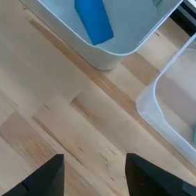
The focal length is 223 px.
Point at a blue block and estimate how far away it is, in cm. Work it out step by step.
Position in the image: (93, 20)
Opposite edges: (82, 23), (106, 14)
Span in pixels = sqrt((106 - 82)^2 + (23 - 14)^2) = 26 px
Actual span: about 3.4 cm
Depth = focal length * actual span / span in pixels = 223 * 3.4 / 26 = 29.2 cm
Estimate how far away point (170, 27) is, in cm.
30.7
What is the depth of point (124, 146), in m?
0.297
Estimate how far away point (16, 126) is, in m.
0.285
